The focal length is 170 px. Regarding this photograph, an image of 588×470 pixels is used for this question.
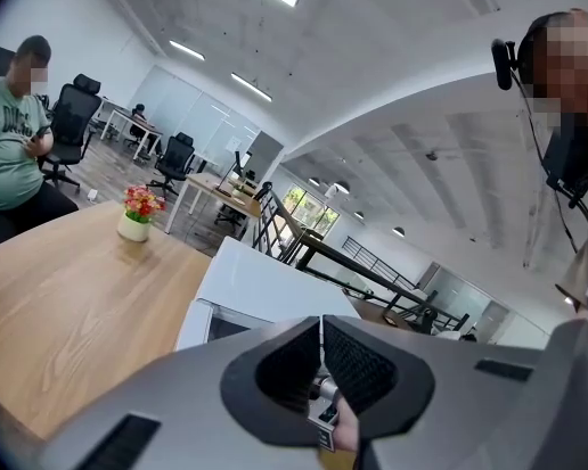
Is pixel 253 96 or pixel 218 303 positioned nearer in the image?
pixel 218 303

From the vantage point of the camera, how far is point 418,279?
16.877ft

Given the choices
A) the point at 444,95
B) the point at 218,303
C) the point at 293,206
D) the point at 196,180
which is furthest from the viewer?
the point at 293,206

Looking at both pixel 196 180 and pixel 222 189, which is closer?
pixel 196 180

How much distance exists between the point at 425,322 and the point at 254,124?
19.152ft

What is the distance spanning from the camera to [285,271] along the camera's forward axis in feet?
1.614

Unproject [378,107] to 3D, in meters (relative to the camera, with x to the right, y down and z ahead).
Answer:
(0.621, -0.984, 1.028)

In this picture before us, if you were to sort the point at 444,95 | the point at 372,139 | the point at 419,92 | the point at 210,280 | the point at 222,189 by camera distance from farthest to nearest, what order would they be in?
the point at 372,139 > the point at 222,189 > the point at 419,92 > the point at 444,95 > the point at 210,280

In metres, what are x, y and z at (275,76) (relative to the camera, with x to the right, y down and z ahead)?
(-0.562, -3.710, 3.209)

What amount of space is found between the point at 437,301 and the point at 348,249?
147.45 inches

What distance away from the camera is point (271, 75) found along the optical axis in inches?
126.67

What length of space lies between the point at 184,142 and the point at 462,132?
450.9cm

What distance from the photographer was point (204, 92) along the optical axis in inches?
142.05

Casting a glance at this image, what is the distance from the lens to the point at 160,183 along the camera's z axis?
8.106 ft

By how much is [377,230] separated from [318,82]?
5100 mm

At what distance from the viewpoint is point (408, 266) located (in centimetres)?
536.2

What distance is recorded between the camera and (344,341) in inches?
3.24

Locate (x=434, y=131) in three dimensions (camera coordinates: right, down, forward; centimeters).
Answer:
(227.5, -173.5, 201.1)

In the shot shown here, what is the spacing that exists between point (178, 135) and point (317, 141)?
2.411 metres

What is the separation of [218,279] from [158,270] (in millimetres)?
393

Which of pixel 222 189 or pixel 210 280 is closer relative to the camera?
pixel 210 280

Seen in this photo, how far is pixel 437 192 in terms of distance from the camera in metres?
3.276

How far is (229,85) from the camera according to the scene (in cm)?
370.9
